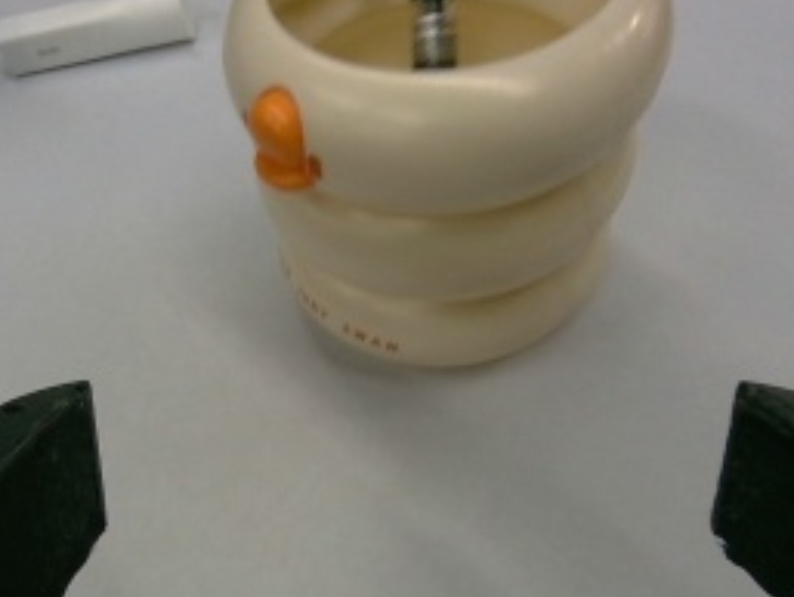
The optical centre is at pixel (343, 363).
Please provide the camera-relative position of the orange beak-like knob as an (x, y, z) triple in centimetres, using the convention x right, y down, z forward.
(-1.2, -4.2, 14.4)
